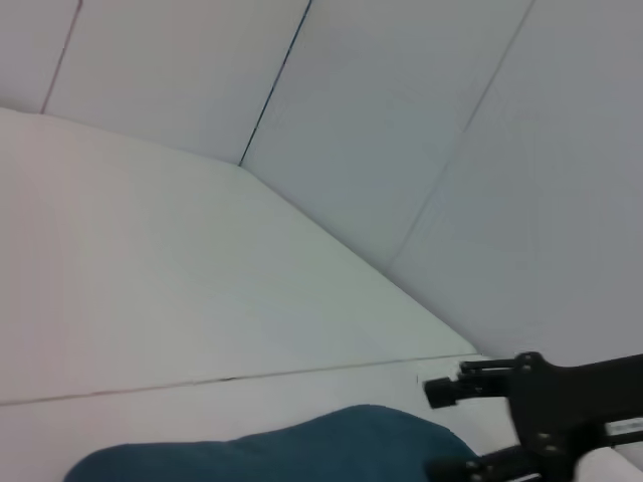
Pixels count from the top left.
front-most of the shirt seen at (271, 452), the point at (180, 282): the shirt seen at (271, 452)
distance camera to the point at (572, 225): 32 inches
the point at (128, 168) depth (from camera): 34 inches
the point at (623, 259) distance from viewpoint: 30 inches
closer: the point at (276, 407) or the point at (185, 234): the point at (276, 407)
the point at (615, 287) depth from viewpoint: 30 inches
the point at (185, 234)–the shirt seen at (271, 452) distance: 15 inches
